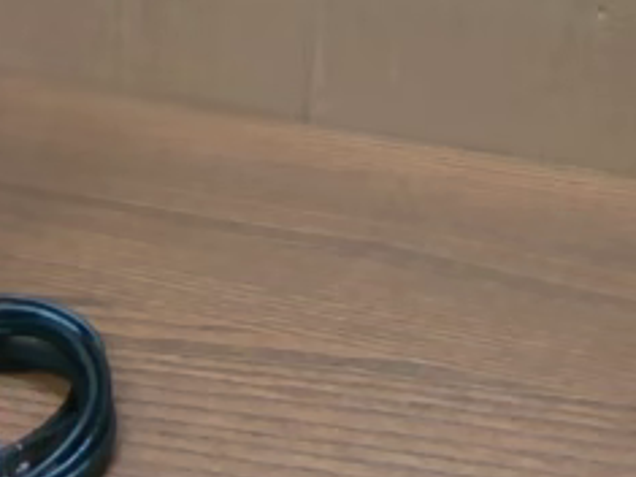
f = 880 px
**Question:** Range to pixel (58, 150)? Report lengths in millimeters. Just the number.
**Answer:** 585

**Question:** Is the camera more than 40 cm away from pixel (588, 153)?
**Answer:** yes

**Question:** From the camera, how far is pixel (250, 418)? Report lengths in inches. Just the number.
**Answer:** 14.8

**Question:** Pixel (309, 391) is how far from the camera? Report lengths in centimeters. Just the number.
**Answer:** 39.3

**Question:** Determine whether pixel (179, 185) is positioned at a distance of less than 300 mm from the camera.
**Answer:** no

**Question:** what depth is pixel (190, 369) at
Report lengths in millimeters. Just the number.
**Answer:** 401

